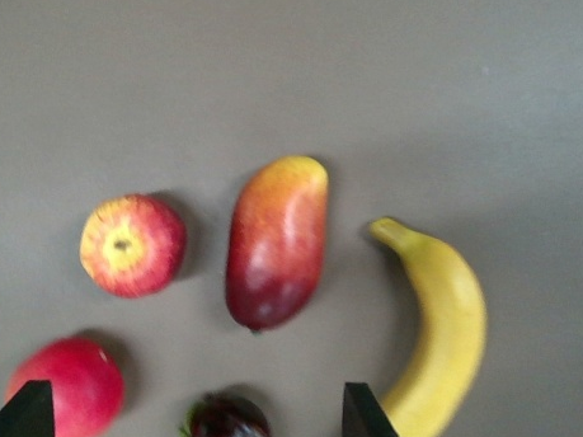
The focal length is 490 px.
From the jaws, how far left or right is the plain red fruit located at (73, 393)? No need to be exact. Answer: left: 94 millimetres
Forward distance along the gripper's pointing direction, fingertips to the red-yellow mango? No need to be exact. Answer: 152 millimetres
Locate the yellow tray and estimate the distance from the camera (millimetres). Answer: not in this picture
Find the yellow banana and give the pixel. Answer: (441, 343)
